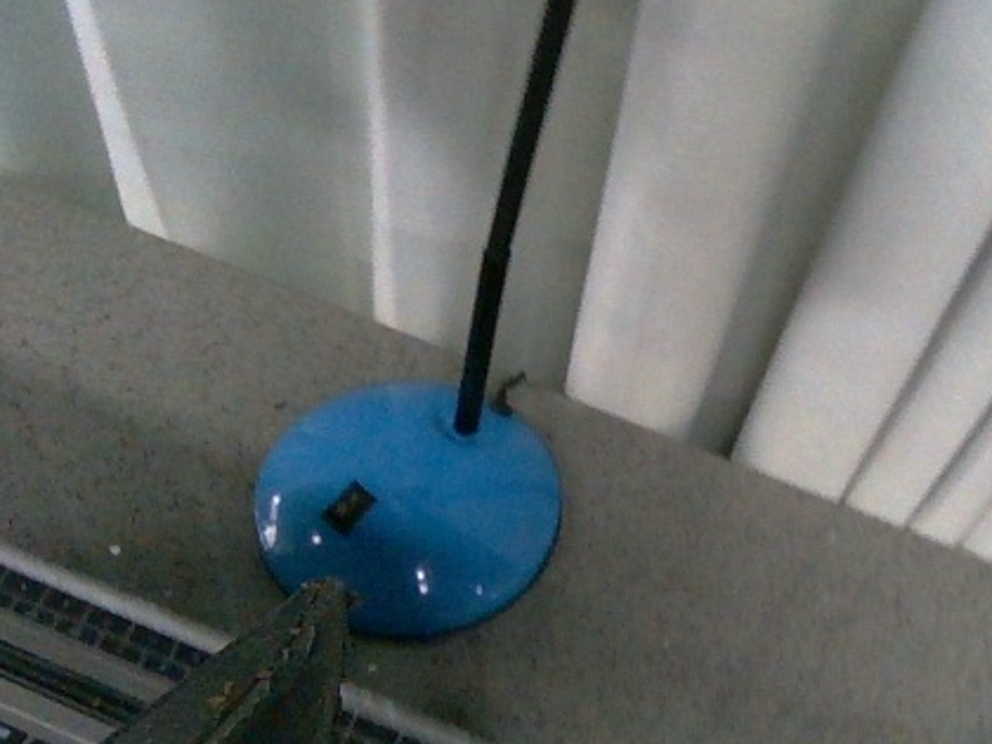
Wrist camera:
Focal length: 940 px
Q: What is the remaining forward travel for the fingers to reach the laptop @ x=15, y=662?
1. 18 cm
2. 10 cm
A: 1. 18 cm
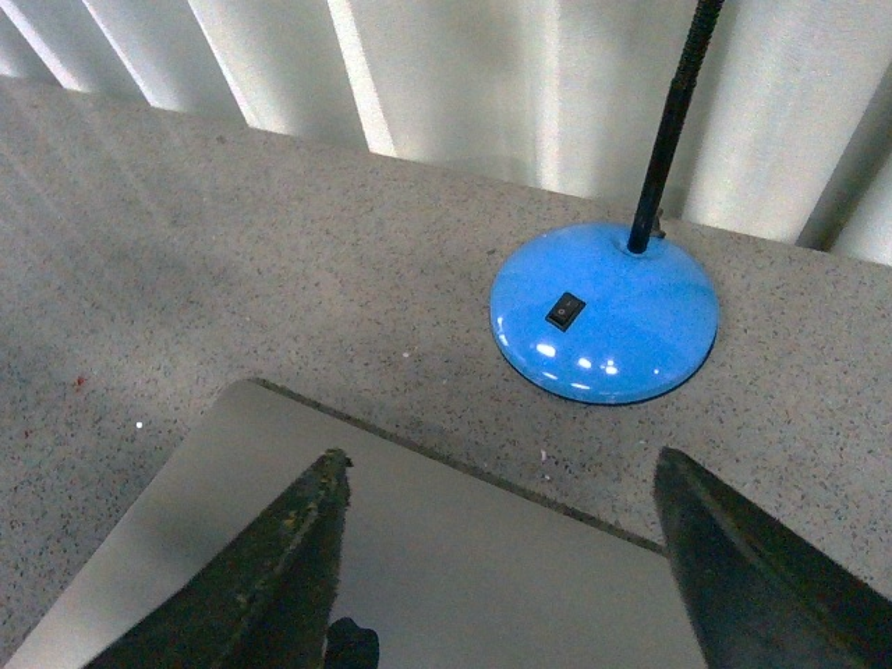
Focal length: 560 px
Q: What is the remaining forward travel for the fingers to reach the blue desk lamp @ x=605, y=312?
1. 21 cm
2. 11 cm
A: 1. 21 cm
